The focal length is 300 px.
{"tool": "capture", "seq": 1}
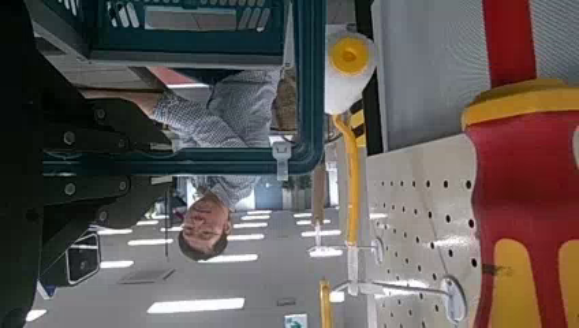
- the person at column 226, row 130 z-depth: 1.00 m
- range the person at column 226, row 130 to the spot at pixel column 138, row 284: 3.53 m
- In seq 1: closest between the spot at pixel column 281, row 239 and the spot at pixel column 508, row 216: The spot at pixel column 508, row 216
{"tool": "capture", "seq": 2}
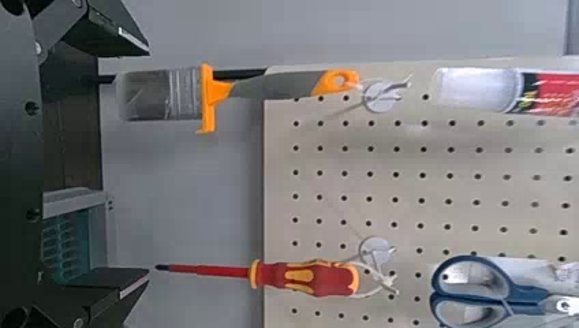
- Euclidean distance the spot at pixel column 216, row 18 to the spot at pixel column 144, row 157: 0.22 m
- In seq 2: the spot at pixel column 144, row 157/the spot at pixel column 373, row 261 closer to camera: The spot at pixel column 373, row 261
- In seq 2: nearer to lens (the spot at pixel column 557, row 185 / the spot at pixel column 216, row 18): The spot at pixel column 557, row 185
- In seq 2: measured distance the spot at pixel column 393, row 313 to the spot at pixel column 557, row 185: 0.23 m
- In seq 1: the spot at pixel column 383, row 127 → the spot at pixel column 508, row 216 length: 0.41 m
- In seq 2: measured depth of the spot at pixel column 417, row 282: 0.34 m
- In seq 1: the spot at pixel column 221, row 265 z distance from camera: 3.74 m
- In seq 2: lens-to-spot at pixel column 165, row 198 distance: 0.42 m
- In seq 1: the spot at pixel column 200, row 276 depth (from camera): 3.65 m
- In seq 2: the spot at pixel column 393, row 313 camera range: 0.35 m
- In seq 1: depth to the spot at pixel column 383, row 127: 0.46 m
